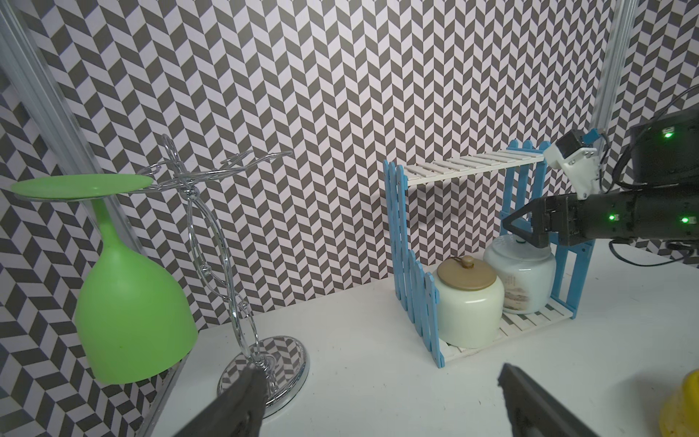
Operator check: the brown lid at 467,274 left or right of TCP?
Right
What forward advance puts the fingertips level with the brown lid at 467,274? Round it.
28 cm
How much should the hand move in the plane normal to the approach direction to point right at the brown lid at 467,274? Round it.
16 cm right and 15 cm down
